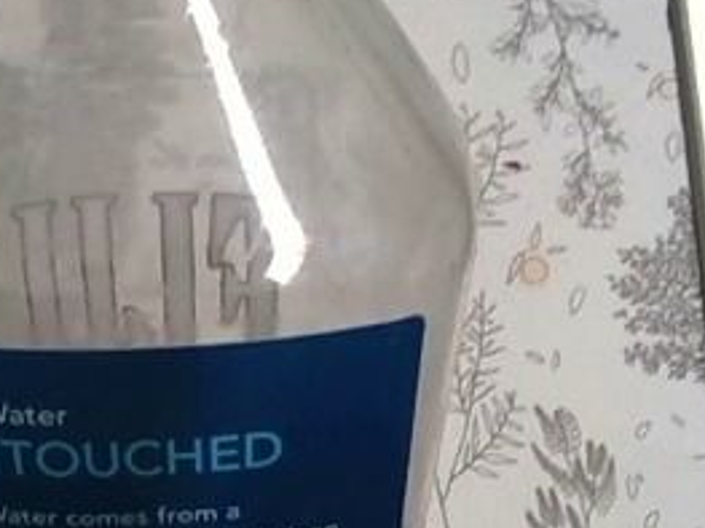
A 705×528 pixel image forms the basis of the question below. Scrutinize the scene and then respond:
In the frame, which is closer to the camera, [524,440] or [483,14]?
[524,440]

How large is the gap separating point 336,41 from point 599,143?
0.823ft

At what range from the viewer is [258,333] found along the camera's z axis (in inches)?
2.83

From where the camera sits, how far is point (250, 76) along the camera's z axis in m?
0.075

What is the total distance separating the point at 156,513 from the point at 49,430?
11 mm

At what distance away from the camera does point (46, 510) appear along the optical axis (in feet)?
0.246

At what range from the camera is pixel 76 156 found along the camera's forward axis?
0.072 m

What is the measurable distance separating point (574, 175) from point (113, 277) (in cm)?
26.1

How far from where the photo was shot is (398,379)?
0.078m

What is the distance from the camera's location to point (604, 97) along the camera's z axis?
322 mm

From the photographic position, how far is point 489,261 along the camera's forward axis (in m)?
0.314

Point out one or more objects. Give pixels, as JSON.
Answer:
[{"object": "slim clear bottle", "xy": [162, 180]}]

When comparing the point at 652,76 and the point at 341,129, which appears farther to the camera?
the point at 652,76

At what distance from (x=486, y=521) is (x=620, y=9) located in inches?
5.97

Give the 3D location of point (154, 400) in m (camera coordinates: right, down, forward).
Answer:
(-0.014, 0.009, 0.072)

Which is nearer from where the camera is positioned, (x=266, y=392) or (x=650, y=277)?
(x=266, y=392)

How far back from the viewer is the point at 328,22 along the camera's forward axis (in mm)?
80

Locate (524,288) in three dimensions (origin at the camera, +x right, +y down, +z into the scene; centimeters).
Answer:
(4.7, 0.7, 31.2)
